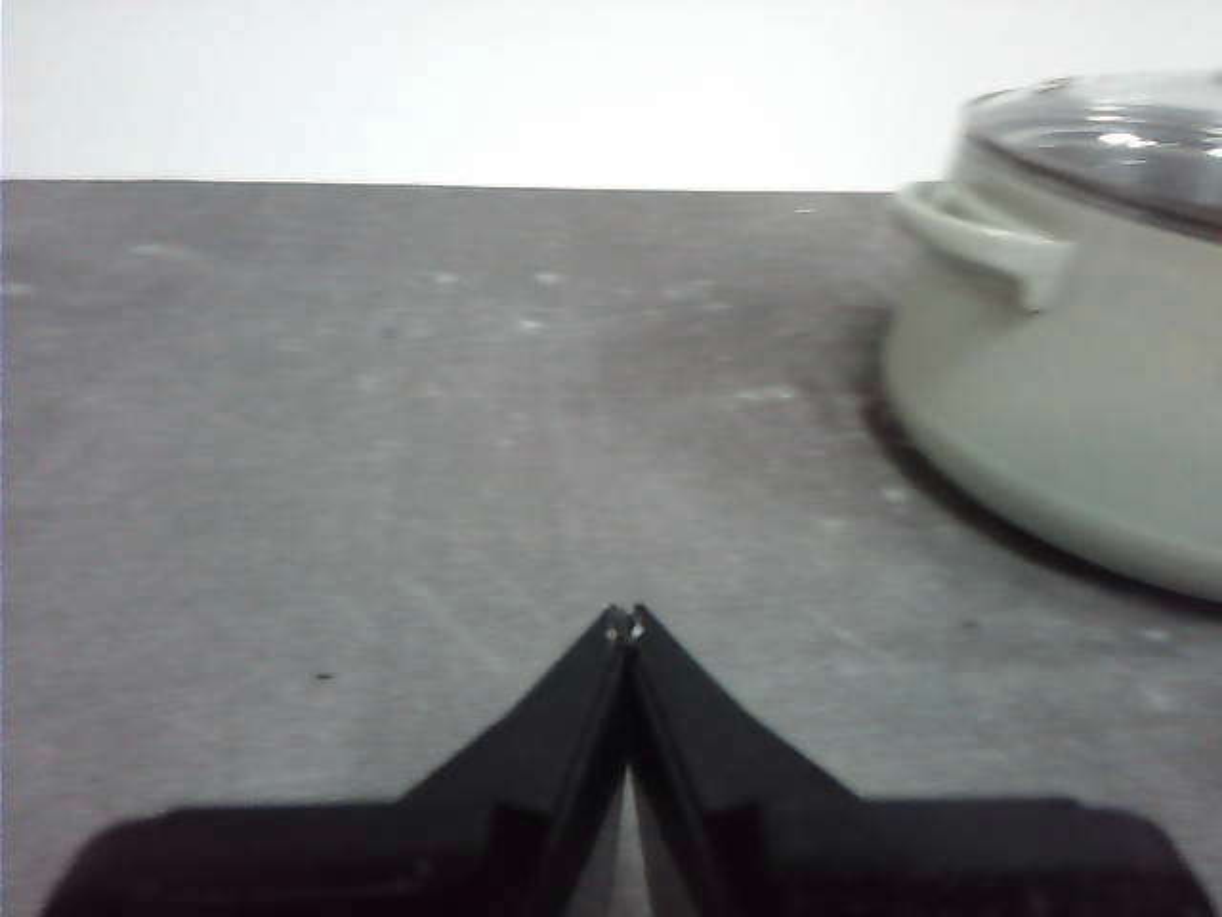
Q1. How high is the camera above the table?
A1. 21.0 centimetres

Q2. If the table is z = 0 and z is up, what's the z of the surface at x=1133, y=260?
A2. 12.3 centimetres

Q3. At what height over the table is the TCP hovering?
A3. 11.4 centimetres

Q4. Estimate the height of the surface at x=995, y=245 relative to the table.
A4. 11.9 centimetres

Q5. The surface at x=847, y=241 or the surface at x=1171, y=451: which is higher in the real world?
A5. the surface at x=1171, y=451

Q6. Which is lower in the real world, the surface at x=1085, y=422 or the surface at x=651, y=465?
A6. the surface at x=651, y=465

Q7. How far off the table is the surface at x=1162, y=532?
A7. 4.0 centimetres

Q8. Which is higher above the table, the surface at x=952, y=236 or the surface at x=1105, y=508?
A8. the surface at x=952, y=236

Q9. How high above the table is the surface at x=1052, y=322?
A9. 9.6 centimetres

